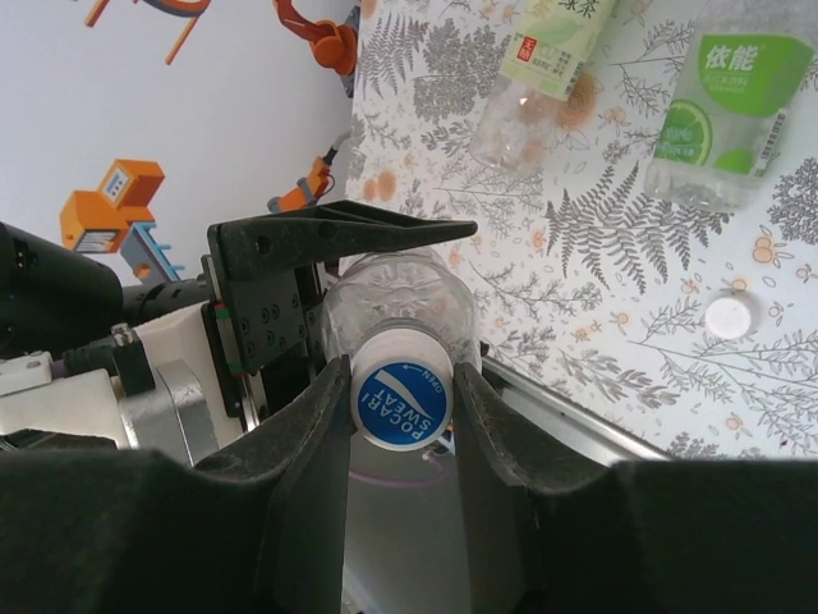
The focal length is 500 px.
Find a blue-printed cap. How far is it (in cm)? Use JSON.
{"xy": [399, 406], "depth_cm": 13.5}
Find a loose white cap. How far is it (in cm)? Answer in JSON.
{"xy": [729, 316], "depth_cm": 33.4}
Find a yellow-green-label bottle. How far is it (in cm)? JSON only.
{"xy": [551, 50], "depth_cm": 38.2}
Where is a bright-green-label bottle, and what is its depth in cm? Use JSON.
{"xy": [735, 102], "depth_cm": 28.2}
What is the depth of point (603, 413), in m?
0.428
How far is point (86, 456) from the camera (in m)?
0.035
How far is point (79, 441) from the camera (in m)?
0.149
